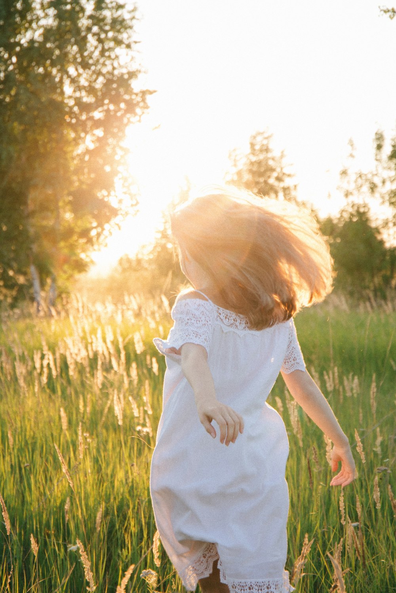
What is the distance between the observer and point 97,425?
362cm

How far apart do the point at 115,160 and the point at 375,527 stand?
66.1 feet

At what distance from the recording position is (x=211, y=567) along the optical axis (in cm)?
159

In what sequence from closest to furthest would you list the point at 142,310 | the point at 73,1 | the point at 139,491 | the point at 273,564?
1. the point at 273,564
2. the point at 139,491
3. the point at 142,310
4. the point at 73,1

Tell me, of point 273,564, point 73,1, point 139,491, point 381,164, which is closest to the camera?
point 273,564

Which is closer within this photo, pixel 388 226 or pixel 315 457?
pixel 315 457

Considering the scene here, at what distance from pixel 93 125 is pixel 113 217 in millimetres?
3839

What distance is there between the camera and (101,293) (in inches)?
1458

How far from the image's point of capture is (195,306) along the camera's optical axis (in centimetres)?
149

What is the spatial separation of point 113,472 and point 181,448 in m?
1.35

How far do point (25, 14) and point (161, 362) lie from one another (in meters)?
17.8

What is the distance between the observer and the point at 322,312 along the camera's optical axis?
28.2ft

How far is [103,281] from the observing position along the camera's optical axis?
131ft

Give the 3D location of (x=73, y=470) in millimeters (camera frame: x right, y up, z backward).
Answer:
(-493, -690, -1970)

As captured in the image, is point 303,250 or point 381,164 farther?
point 381,164

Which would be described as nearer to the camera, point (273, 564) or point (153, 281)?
point (273, 564)

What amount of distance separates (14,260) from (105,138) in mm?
6230

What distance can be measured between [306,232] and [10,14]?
2027cm

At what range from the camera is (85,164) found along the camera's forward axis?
20.8 m

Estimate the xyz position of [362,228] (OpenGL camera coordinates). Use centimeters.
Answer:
(719, 297, -2177)

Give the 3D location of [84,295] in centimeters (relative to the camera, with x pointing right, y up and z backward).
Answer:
(-165, 2, -720)

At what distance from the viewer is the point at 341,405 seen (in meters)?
4.30

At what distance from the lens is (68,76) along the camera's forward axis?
64.0ft
